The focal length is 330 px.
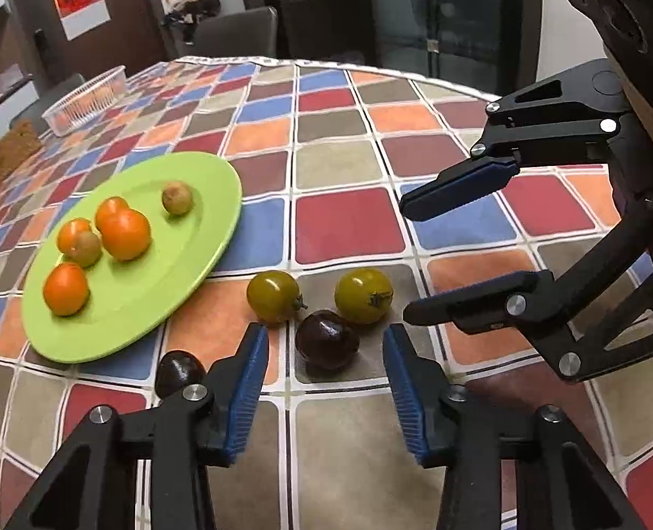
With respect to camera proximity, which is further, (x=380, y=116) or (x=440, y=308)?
(x=380, y=116)

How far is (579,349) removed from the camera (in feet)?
0.236

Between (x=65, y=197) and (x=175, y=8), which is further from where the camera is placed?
(x=175, y=8)

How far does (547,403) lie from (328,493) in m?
0.108

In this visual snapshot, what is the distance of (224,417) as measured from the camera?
0.236 ft

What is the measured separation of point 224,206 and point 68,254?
15.4 cm

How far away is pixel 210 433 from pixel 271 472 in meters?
0.077

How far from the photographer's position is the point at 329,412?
0.459 feet

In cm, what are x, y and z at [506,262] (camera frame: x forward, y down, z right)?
(17.8, 0.0, 10.9)

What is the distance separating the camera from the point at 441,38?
102.0cm

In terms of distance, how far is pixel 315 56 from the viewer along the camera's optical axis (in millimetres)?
1963

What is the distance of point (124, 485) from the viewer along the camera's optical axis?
0.053 metres

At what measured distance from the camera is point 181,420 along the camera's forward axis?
0.213 feet

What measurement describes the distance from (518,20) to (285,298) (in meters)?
1.217

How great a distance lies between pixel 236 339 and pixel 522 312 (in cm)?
13.9

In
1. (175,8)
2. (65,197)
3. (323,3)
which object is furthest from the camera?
(323,3)

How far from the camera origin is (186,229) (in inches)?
9.07

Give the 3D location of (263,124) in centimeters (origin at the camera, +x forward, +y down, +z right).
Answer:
(34.2, -15.8, -7.1)

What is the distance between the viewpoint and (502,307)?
10.0 cm

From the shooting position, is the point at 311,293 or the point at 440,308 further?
the point at 311,293

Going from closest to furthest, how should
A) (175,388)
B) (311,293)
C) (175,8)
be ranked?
(175,388)
(311,293)
(175,8)

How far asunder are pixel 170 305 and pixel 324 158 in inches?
7.01

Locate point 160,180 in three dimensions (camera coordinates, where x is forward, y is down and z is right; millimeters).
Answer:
(273, -78, -156)
